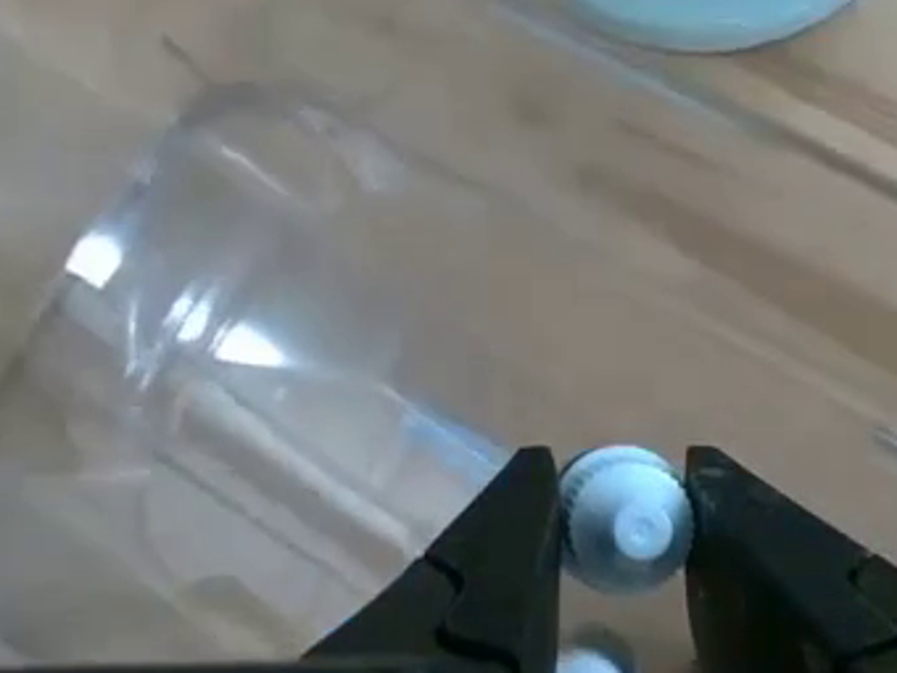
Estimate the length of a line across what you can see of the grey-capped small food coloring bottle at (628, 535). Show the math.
Real size: about 1.7 cm
Edge pixels: (622, 446), (632, 590)
Apparent size = sqrt((632 - 622)^2 + (590 - 446)^2) = 144 px
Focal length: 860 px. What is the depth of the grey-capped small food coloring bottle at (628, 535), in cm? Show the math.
Depth = focal length * real size / apparent size = 860 * 1.7 / 144 = 10.2 cm
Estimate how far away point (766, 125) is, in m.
0.20
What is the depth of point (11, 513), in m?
0.21
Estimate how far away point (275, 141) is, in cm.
21.7
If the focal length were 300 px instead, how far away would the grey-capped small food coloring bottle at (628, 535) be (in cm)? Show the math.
Depth = focal length * real size / apparent size = 300 * 1.7 / 144 = 3.5 cm
